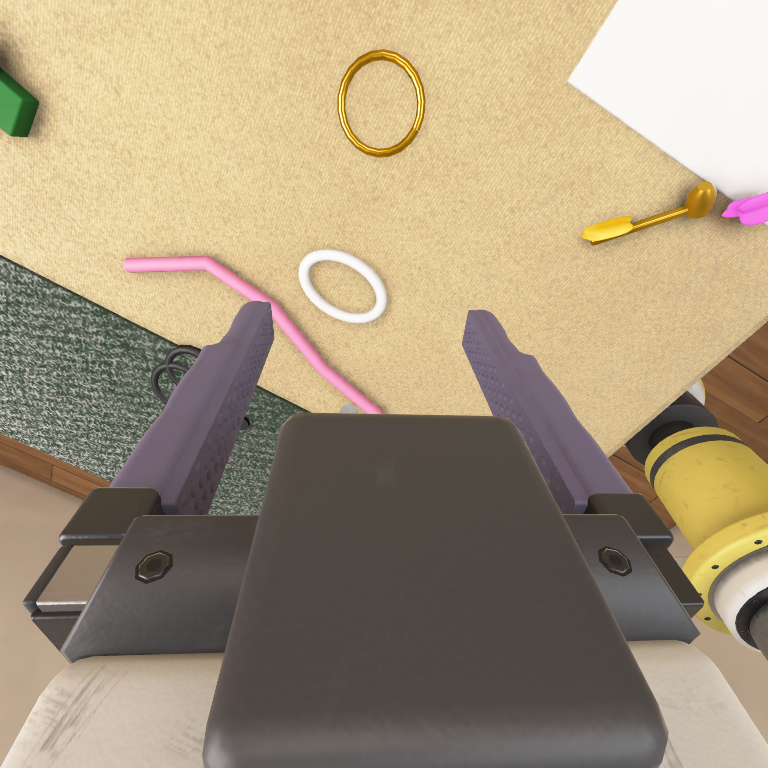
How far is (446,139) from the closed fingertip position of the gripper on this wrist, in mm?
269

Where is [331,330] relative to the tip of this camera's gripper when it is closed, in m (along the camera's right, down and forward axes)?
(-0.054, -0.036, 0.285)

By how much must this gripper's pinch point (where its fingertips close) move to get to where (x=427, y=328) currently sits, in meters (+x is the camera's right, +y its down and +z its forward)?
(0.054, -0.036, 0.270)

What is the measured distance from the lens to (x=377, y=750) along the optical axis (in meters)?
0.024

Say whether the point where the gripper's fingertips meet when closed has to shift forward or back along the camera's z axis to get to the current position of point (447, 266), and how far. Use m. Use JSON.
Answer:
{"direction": "forward", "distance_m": 0.234}

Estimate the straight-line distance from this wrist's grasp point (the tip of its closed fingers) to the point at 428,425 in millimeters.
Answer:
121

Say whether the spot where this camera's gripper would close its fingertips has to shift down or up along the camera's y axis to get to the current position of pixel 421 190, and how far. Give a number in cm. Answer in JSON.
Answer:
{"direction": "up", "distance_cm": 15.6}

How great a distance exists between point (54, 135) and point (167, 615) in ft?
1.708

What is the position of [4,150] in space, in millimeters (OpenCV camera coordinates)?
(-381, -235, 396)

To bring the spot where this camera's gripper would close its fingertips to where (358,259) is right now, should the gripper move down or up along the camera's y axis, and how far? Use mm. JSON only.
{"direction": "up", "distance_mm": 103}

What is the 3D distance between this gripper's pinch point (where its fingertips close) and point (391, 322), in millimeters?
275

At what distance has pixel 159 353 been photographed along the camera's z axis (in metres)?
0.490

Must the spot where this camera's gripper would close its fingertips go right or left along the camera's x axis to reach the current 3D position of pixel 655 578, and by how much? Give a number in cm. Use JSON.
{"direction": "right", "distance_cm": 4.6}

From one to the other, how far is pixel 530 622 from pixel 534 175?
40.1 cm

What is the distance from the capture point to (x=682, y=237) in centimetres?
36.3

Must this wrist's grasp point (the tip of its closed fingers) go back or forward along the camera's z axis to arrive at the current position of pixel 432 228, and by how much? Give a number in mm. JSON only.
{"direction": "forward", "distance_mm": 218}

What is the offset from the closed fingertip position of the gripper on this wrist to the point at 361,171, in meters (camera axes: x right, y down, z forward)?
(-0.015, -0.173, 0.201)

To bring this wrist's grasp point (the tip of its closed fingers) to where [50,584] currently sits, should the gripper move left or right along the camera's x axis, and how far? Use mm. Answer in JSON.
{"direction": "left", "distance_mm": 45}

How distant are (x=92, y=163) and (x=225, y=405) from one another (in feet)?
1.447

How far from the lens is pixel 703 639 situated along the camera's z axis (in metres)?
1.223
